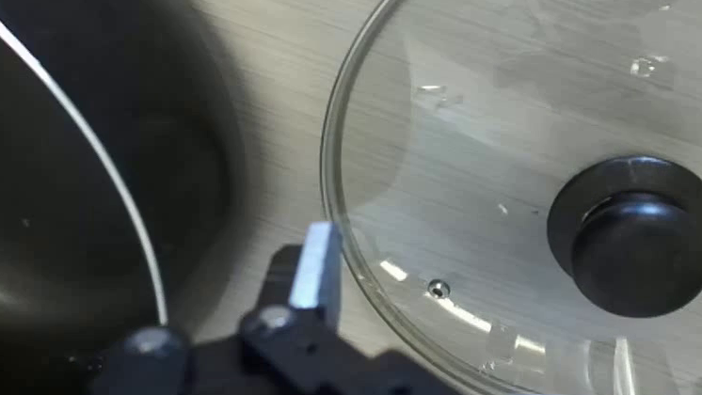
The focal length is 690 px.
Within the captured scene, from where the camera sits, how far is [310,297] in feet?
0.416

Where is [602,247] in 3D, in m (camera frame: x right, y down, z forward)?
(0.090, 0.018, 0.241)

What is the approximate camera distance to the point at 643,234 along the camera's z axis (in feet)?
0.769

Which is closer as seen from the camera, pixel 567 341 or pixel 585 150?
pixel 585 150

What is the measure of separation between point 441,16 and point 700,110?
4.21 inches

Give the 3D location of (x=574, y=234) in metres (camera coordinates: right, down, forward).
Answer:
(0.084, 0.014, 0.256)

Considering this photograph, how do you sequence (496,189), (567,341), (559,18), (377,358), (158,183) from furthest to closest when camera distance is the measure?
(567,341)
(496,189)
(559,18)
(158,183)
(377,358)

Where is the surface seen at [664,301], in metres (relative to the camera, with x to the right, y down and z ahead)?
(0.114, 0.038, 0.244)

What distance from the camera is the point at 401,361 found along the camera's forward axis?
3.93 inches

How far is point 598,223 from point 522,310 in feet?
0.305

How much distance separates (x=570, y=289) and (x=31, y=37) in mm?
237

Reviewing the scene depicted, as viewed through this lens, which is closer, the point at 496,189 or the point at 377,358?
the point at 377,358

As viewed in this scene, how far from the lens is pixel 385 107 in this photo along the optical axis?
290 millimetres

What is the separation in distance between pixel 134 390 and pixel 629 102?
0.224m

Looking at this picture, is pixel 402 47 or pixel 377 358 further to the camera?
pixel 402 47

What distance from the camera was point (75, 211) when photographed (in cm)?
35.8

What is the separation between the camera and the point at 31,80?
0.327 m

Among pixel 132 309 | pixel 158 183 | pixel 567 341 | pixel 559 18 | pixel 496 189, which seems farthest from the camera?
pixel 132 309

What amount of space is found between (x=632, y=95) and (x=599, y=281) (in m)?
0.075

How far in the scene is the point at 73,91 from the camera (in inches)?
7.86

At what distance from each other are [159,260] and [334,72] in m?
0.111

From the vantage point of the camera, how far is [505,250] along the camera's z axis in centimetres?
30.9

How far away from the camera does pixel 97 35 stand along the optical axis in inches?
8.74
